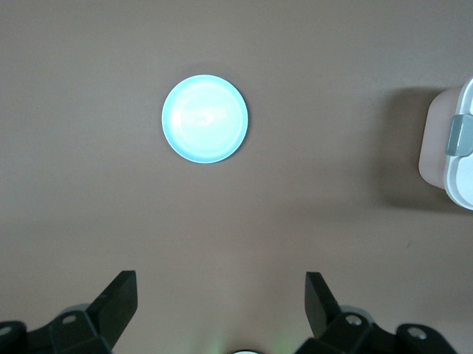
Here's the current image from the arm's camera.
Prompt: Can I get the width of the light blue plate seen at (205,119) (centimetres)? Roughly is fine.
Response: ~19 cm

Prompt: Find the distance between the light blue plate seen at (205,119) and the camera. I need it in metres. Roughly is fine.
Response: ~0.62 m

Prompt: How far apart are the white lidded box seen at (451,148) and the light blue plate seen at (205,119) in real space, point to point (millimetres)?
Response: ~452 mm

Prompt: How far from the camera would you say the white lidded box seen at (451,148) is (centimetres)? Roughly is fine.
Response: ~45 cm

